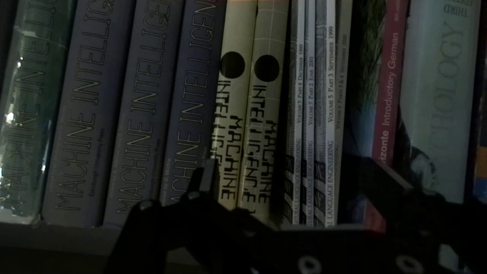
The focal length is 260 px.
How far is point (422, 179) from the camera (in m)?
0.175
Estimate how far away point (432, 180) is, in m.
0.176
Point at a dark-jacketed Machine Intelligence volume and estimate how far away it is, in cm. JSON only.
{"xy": [196, 95], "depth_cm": 22.4}
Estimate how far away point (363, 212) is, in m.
0.185
